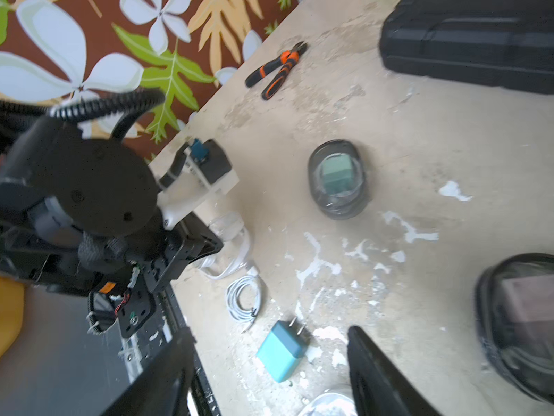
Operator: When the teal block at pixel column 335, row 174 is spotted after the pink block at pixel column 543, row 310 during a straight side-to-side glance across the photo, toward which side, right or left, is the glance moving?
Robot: left
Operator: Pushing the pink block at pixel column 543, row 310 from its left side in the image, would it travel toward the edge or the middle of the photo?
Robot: the edge
